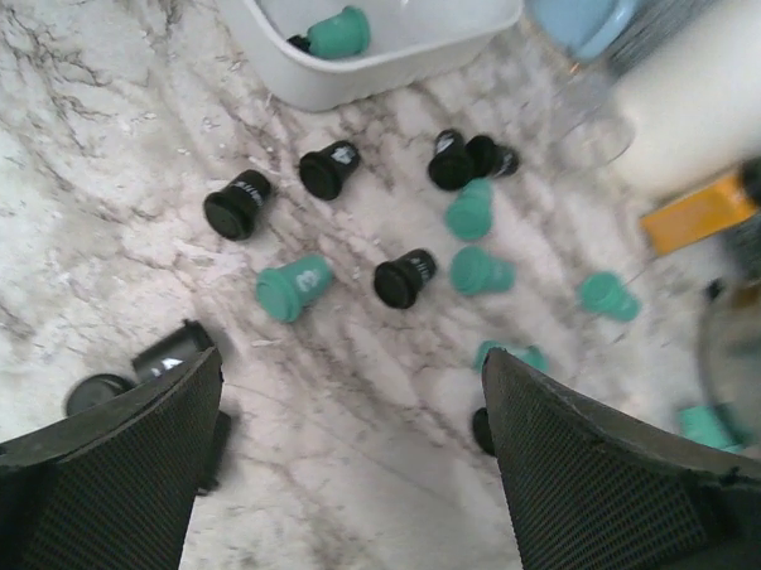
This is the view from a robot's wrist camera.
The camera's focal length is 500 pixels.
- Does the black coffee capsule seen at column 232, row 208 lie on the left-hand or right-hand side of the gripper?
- left
